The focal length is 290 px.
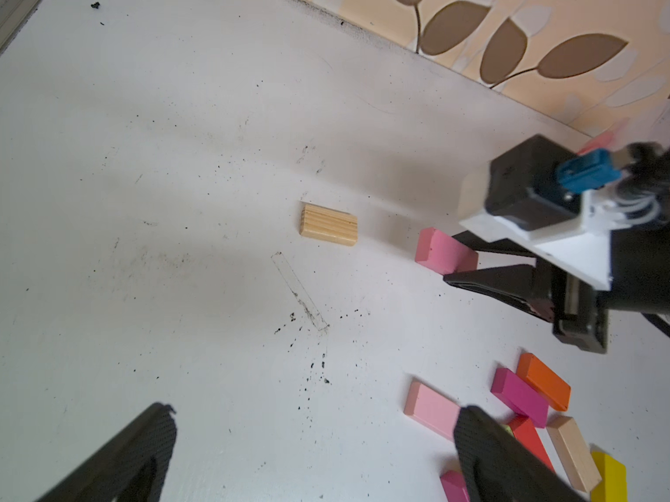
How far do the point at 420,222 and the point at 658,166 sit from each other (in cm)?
23.8

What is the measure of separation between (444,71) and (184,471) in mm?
604

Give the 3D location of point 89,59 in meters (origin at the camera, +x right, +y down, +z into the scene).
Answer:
(-0.255, -0.186, 0.288)

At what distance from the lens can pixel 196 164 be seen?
29.0cm

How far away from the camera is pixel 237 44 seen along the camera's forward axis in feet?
1.196

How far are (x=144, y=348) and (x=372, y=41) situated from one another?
1.629 feet

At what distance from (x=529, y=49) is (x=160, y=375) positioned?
2.228ft

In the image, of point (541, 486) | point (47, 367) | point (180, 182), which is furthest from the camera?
point (180, 182)

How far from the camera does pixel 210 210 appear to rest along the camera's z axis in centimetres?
28.0

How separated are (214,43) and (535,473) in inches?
17.56

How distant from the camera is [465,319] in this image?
1.140 ft

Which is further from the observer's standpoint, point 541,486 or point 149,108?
point 149,108

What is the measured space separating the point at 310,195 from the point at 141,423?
0.272 meters

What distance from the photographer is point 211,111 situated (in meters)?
0.318

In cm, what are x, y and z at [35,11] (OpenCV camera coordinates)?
(-31.1, -23.3, 28.5)

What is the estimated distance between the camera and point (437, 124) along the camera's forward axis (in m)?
0.453

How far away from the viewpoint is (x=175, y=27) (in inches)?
13.33

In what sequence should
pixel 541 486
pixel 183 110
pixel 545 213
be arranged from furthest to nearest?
pixel 183 110 > pixel 545 213 > pixel 541 486

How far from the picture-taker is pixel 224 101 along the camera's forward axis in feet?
1.077

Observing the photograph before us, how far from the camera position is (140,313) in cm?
23.0

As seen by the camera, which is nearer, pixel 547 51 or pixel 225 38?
pixel 225 38

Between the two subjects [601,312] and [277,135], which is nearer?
[601,312]

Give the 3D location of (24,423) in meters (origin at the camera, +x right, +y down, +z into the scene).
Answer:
(-0.212, 0.110, 0.185)
